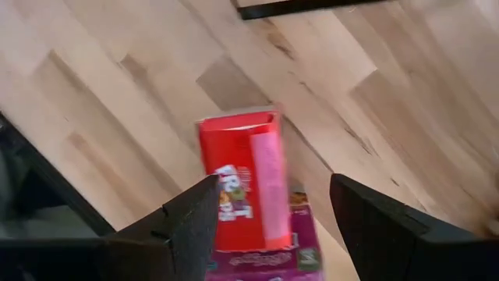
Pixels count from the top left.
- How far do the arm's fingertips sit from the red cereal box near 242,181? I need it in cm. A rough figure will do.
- ~2 centimeters
